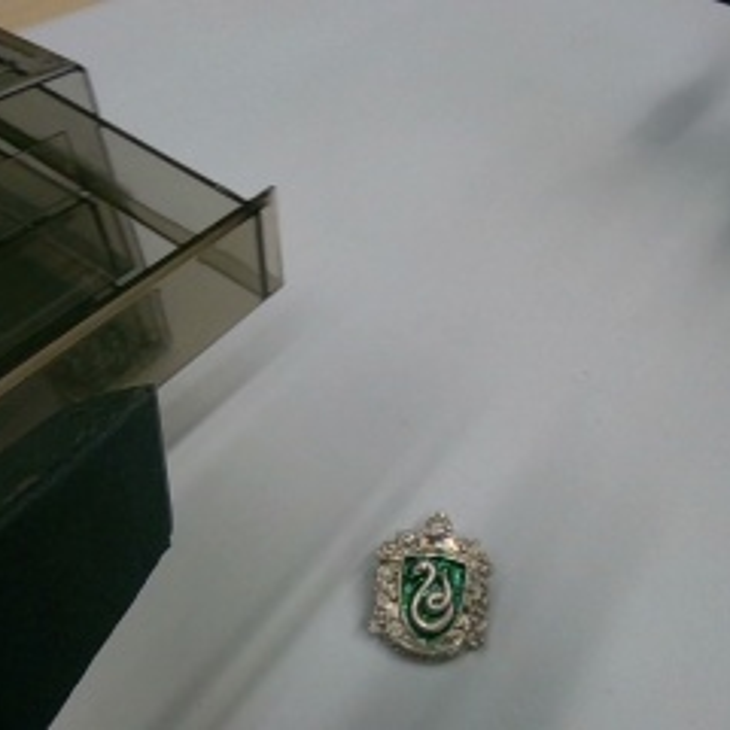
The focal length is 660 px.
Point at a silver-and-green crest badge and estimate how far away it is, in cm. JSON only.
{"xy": [436, 567], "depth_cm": 18.6}
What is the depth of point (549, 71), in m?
0.399
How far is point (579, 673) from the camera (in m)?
0.184
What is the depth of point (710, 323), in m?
0.277
